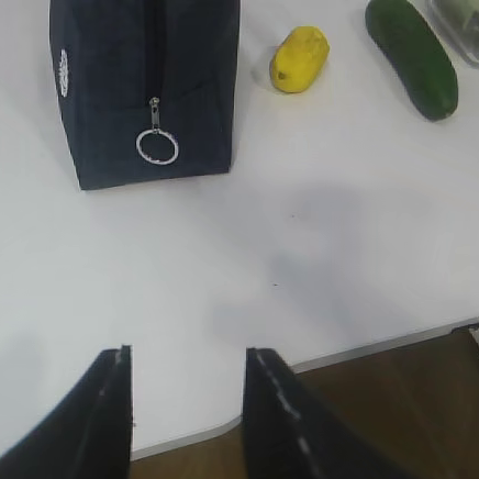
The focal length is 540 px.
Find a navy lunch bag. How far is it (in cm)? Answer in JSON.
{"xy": [145, 65], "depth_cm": 33.4}
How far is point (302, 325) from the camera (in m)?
0.36
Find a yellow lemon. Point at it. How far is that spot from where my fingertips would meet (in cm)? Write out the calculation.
Where the fingertips would meet: at (188, 388), depth: about 12.0 cm
Yellow lemon: at (300, 58), depth: about 46.8 cm
Ahead = object depth - fingertip depth = 46.8 - 12.0 = 34.8 cm
Right of the fingertips: about 10.3 cm
Down from the fingertips: about -19.3 cm
Distance = sqrt(ahead^2 + right^2 + down^2) = sqrt(34.8^2 + 10.3^2 + (-19.3)^2) = 41.1 cm
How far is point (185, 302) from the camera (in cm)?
37.3
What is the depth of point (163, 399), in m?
0.33
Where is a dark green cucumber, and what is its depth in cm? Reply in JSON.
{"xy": [415, 56], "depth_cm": 47.8}
